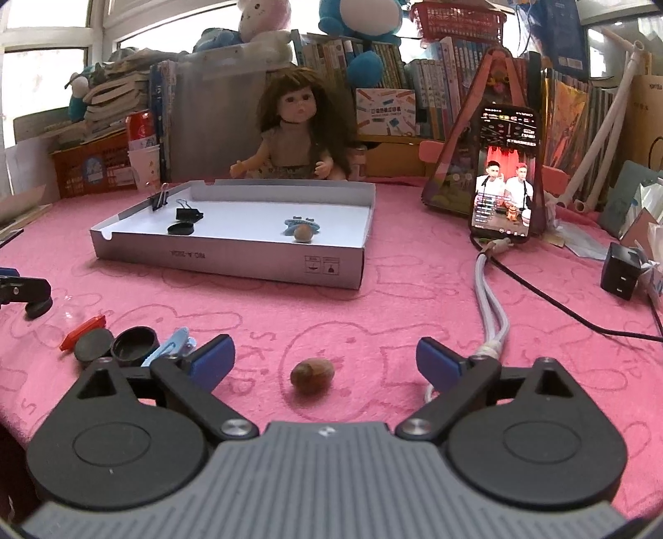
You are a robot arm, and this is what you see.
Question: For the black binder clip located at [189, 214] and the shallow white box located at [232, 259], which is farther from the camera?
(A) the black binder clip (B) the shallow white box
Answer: (A) the black binder clip

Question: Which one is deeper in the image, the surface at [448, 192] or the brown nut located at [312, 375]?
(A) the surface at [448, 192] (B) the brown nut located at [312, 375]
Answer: (A) the surface at [448, 192]

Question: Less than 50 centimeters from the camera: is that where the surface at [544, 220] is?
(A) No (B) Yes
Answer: (B) Yes

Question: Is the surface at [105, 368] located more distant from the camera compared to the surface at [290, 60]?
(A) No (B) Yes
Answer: (A) No

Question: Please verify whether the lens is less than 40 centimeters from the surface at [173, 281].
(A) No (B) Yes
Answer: (B) Yes

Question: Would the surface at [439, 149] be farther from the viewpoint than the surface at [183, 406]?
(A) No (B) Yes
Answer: (B) Yes

